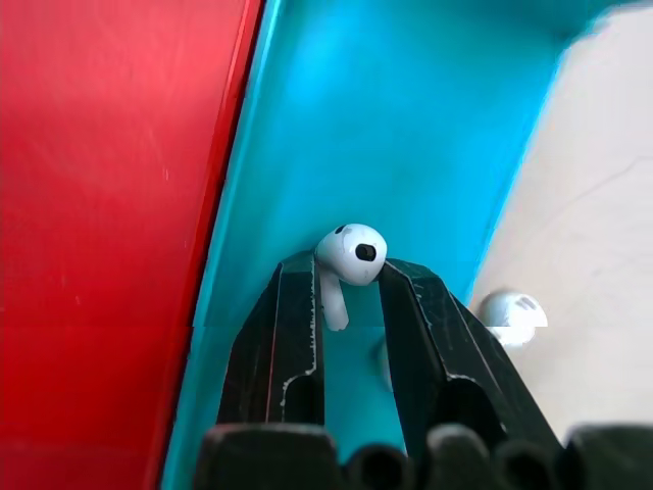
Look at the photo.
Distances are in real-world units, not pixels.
Question: how far between the spot at pixel column 222, row 187 and the spot at pixel column 373, row 349
Answer: 6.1 centimeters

Question: what is distance of the spot at pixel column 436, row 196 to the camera
Answer: 11.0 centimeters

Question: Measure how far the spot at pixel column 436, row 196 and the spot at pixel column 138, row 334 are from each other.
Answer: 8.4 centimeters

Question: What's the depth of the spot at pixel column 138, row 334 in this frame?
Answer: 9.6 centimeters

Question: Tell me the distance from the viewpoint to the spot at pixel column 222, row 187.
Answer: 9.4 centimeters

Question: Camera distance of the spot at pixel column 492, row 261?
Answer: 12.0 centimeters

